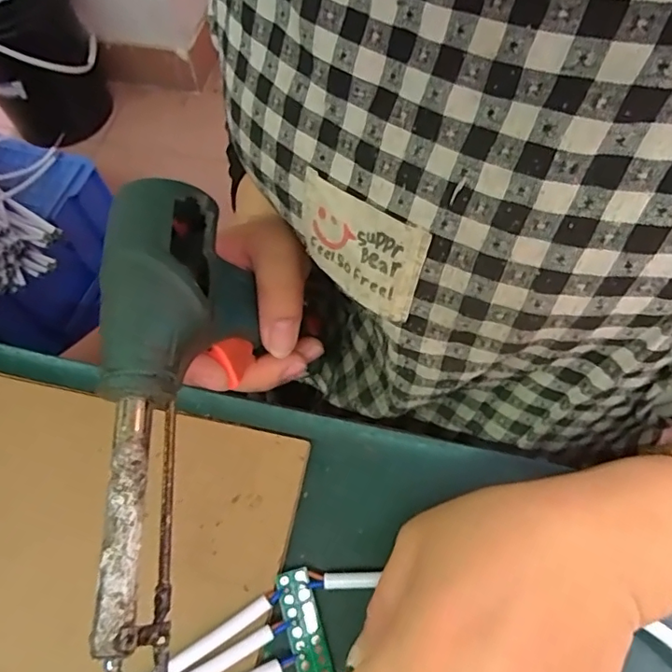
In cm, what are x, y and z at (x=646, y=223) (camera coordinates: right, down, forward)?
(8.4, -3.0, 14.8)

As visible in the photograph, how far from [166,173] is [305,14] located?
5.467 feet

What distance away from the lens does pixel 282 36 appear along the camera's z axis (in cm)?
20.2

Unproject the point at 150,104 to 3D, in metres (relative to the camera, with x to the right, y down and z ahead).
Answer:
(-0.559, -0.695, 1.630)

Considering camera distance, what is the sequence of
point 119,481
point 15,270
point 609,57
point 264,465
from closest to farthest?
point 609,57 → point 119,481 → point 264,465 → point 15,270

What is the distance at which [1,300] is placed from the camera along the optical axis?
0.68 metres

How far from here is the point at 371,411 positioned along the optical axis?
28.0 centimetres

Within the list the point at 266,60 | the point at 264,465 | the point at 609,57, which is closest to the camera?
the point at 609,57

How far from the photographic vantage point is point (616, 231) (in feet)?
0.50

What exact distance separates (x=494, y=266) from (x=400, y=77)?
0.07 metres

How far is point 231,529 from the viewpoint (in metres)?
0.24

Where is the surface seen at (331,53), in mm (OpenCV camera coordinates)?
(-2, -95, 185)

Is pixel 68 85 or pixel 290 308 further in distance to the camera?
pixel 68 85

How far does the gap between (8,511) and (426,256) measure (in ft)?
0.72

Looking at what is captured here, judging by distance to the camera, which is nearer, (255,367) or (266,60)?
(266,60)

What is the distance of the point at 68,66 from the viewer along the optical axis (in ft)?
4.60

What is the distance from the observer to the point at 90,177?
803 mm

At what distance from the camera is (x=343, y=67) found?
0.602 feet

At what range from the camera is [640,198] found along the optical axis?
0.14 metres

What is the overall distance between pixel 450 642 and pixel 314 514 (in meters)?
0.10

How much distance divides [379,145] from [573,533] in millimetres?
145

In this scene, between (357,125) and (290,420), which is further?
(290,420)

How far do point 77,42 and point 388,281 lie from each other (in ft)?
5.15
